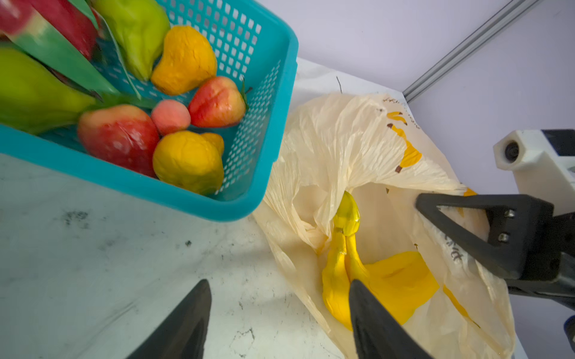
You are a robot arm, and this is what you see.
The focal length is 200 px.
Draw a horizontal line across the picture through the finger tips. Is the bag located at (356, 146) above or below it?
Above.
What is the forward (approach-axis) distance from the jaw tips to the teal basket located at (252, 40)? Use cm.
Around 27.1 cm.
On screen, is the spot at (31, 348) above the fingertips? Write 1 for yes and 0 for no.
0.
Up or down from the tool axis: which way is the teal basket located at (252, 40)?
Up.
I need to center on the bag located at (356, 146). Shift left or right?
Right.
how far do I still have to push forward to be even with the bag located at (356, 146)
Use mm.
Around 122 mm.
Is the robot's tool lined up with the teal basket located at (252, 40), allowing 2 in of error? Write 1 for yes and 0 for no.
0
